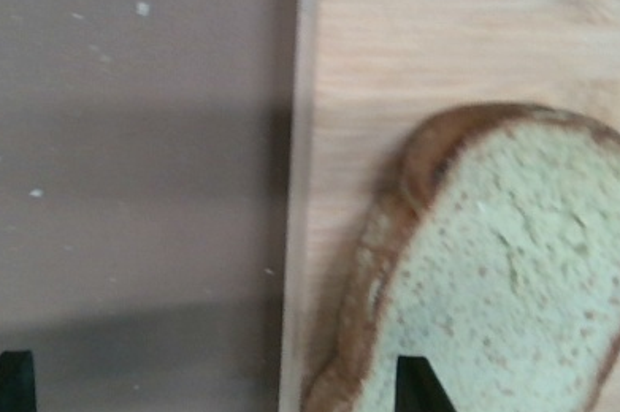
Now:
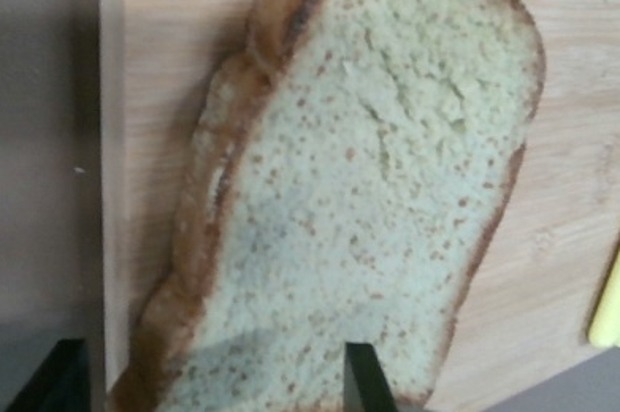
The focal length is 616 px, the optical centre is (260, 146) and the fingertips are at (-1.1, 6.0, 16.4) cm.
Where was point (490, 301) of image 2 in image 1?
out of view
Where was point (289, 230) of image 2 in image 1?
[431, 331]
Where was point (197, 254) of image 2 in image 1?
[357, 344]
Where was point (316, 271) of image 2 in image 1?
[453, 366]
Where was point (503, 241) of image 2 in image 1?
out of view
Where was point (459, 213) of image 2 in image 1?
[585, 324]
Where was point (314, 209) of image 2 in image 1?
[452, 315]
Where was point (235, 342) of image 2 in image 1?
out of view
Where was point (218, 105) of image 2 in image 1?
[376, 230]
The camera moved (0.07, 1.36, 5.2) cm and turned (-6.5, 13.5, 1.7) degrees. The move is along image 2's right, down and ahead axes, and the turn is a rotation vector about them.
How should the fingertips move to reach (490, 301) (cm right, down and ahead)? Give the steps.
Match in image 1: out of view, so can't triangulate
Depth ≈ 24.8 cm
Right of the camera = (x - centre x) × depth / focal length = (490 - 260) × 24.8 / 616 = 9.3 cm
Down from the camera = (y - centre y) × depth / focal length = (301 - 146) × 24.8 / 616 = 6.2 cm
From the fingertips = (right, down, depth) - fingertips = (9.3, 6.2, 24.8) - (-1.1, 6.0, 16.4) = (10.4, 0.2, 8.4) cm
If I closed now, would that point be between the fingertips? no
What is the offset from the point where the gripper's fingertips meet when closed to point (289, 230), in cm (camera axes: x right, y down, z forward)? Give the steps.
Match in image 1: (431, 331)
Lens distortion: small, but the parallax is too slight for a reliable depth
Depth ≈ 15.8 cm
Right of the camera = (x - centre x) × depth / focal length = (289 - 260) × 15.8 / 616 = 0.7 cm
Down from the camera = (y - centre y) × depth / focal length = (230 - 146) × 15.8 / 616 = 2.2 cm
From the fingertips = (right, down, depth) - fingertips = (0.7, 2.2, 15.8) - (-1.1, 6.0, 16.4) = (1.8, -3.8, -0.6) cm
If I closed now, would that point be between the fingertips? no
